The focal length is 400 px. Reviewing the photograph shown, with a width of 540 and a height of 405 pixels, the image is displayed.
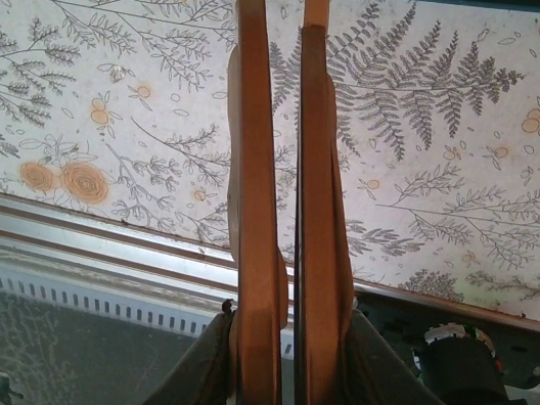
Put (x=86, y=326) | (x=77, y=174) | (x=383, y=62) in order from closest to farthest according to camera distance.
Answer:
(x=383, y=62)
(x=77, y=174)
(x=86, y=326)

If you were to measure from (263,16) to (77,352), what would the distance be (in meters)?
0.473

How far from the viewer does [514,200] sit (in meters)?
0.285

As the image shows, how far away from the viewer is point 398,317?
36.1cm

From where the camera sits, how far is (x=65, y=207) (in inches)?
13.48

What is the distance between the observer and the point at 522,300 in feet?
1.111

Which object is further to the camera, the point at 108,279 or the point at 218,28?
the point at 108,279

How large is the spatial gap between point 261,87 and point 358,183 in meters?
0.216

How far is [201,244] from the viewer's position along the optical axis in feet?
1.136

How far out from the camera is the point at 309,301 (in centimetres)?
7.7

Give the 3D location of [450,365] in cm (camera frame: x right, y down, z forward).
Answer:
(14.8, 13.3, 32.2)

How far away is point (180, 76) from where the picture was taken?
10.39 inches

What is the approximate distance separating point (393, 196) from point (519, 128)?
0.306 feet

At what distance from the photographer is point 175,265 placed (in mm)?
361

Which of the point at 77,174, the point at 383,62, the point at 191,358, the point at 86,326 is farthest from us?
the point at 86,326

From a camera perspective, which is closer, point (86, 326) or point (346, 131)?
point (346, 131)

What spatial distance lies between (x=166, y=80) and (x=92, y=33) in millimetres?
53

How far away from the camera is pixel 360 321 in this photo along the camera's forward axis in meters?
0.081

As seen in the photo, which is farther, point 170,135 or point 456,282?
point 456,282

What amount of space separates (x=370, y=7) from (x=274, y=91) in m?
0.077

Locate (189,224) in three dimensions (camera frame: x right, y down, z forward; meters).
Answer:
(-0.067, 0.018, 0.337)

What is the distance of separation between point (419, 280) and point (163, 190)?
0.228 meters

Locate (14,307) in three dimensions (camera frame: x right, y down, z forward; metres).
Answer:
(-0.268, 0.110, 0.421)
